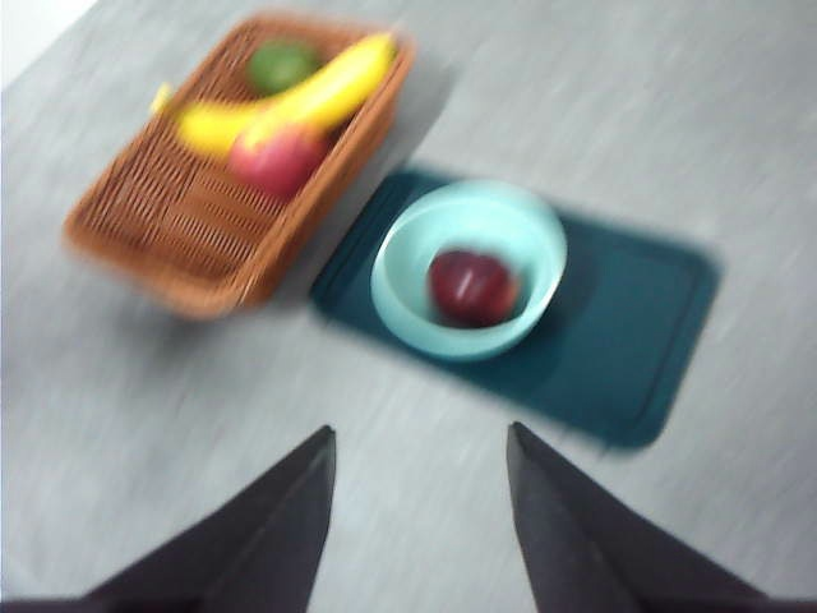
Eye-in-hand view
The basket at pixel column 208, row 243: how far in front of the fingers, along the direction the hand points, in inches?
roughly 14.8 inches
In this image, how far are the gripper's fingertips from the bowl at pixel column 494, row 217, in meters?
roughly 0.296 meters
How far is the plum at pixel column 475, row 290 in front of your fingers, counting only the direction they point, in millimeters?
roughly 234 millimeters
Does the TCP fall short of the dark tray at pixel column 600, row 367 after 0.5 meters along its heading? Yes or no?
no
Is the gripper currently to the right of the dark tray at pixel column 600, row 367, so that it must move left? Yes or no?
no
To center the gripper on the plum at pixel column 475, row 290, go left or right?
right
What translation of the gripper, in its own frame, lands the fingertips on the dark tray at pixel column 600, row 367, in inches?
4.7 inches right / 4.0 inches down / 9.2 inches forward
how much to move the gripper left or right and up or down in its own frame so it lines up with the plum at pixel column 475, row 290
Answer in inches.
1.4 inches right / 2.0 inches down
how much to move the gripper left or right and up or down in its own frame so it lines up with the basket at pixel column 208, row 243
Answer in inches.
7.1 inches left / 2.3 inches down
